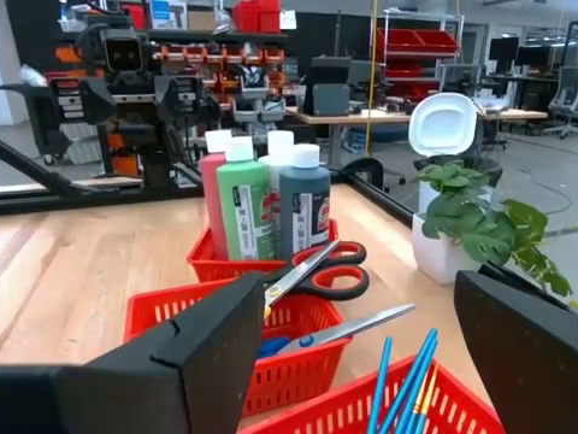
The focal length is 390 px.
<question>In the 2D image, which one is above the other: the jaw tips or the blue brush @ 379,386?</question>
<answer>The jaw tips.</answer>
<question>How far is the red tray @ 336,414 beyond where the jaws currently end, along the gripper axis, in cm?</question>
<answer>7.5 cm.</answer>
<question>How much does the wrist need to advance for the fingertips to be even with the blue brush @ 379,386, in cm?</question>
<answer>8.5 cm.</answer>
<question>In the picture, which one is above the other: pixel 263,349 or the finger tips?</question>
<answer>The finger tips.</answer>
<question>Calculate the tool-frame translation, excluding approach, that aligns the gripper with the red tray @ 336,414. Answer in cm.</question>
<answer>0.2 cm to the left, then 12.9 cm down.</answer>
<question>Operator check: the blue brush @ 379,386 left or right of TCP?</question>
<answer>Right.</answer>
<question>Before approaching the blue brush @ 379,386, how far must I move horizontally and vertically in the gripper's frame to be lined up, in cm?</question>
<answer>2.4 cm to the right, then 11.7 cm down.</answer>
